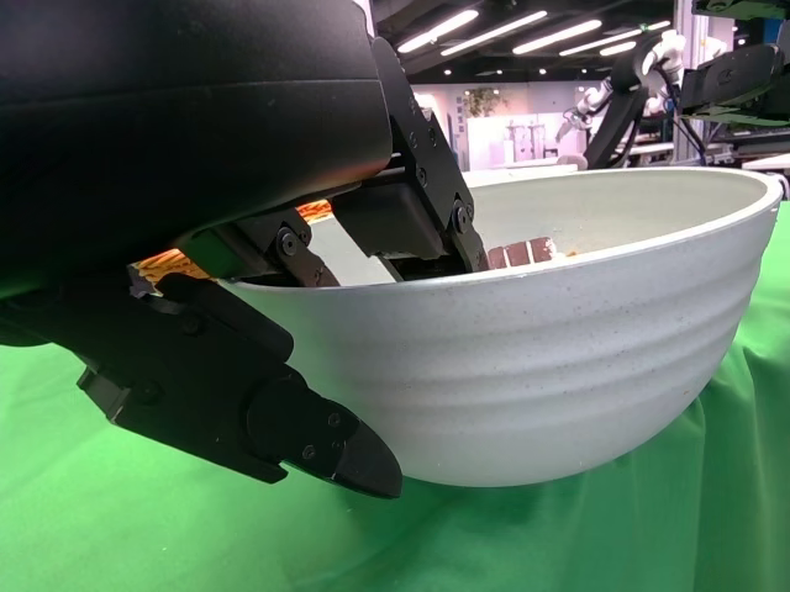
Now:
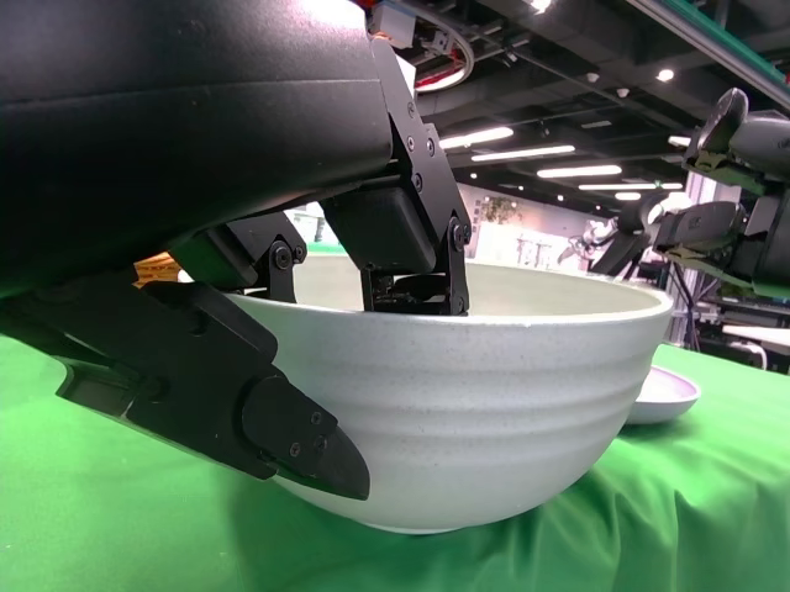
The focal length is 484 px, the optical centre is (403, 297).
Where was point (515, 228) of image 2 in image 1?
[503, 117]
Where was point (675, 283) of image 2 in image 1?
[682, 131]
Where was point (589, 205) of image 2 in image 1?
[574, 70]
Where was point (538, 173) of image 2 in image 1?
[514, 50]
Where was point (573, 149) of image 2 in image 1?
[545, 14]
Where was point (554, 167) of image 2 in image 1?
[530, 39]
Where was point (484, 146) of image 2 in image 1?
[451, 36]
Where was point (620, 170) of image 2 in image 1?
[600, 24]
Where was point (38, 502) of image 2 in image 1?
[172, 505]
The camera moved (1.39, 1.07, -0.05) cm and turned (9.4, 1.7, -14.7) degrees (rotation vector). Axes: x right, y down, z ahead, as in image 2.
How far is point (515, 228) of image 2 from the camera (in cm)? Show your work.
In image 1: (503, 117)
Lens distortion: small
Corrected for the turn = (503, 117) rotated by (-9.4, -1.7, 14.7) degrees = (515, 230)
Parallax in y = 230 - 228 = 2 px, too small to triangulate
Depth by eye ~ 625.7 cm
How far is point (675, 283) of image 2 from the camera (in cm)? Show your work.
In image 1: (682, 131)
Lens distortion: small
Corrected for the turn = (682, 131) rotated by (-9.4, -1.7, 14.7) degrees = (677, 287)
Parallax in y = 287 - 283 = 4 px, too small to triangulate
Depth by eye ~ 248.5 cm
